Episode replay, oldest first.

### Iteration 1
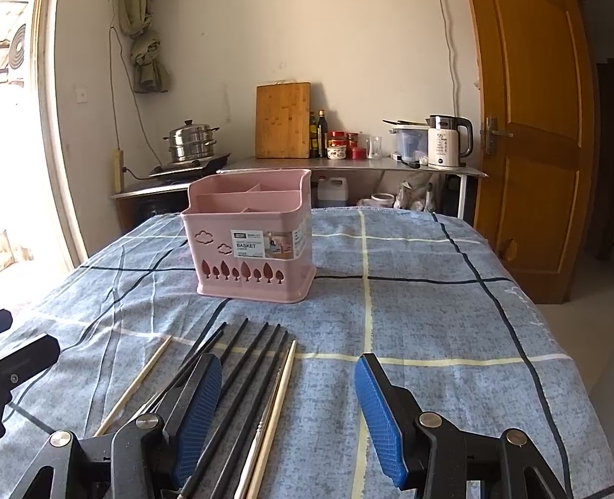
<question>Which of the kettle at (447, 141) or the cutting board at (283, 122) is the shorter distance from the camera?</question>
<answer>The kettle</answer>

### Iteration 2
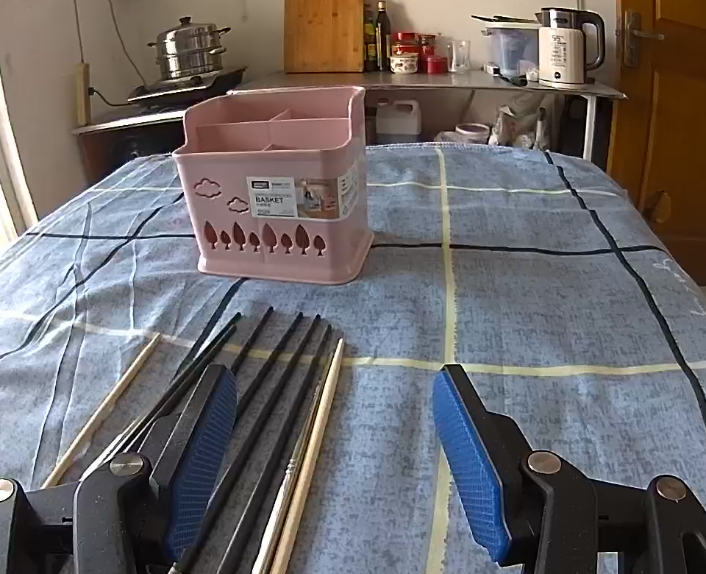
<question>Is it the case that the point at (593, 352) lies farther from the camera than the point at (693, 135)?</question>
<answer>No</answer>
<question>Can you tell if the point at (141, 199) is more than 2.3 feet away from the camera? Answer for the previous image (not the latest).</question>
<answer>Yes</answer>
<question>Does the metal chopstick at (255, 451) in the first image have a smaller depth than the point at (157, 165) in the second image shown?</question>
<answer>Yes</answer>

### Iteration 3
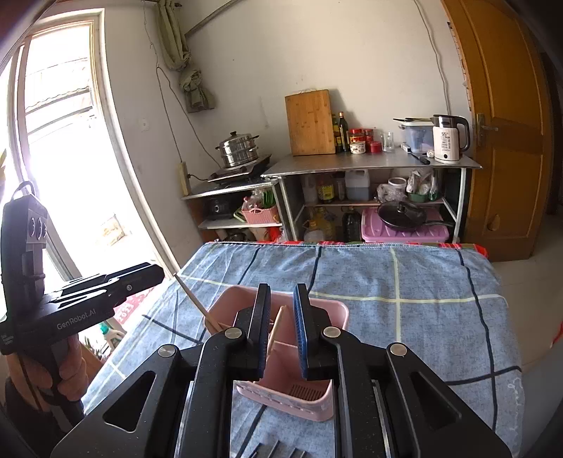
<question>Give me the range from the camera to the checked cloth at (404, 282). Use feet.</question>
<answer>1.2 feet</answer>
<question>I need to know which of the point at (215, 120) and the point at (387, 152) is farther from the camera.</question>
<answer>The point at (215, 120)</answer>

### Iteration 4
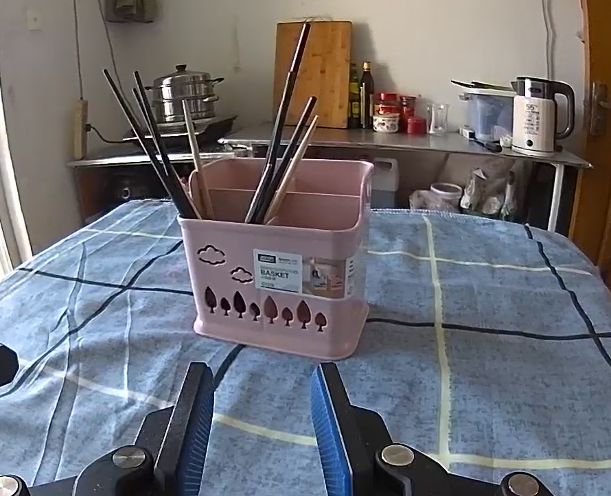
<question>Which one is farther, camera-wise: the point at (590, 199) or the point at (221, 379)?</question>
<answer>The point at (590, 199)</answer>
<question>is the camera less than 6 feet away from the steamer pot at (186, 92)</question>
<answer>Yes</answer>
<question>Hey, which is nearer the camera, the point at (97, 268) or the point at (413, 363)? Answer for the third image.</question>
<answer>The point at (413, 363)</answer>
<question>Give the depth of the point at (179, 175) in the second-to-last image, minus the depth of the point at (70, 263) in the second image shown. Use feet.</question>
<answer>3.1 feet</answer>
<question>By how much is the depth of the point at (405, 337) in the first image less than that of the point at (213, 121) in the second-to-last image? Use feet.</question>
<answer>4.1 feet</answer>
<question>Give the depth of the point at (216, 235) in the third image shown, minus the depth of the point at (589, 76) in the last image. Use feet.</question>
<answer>2.1 feet</answer>
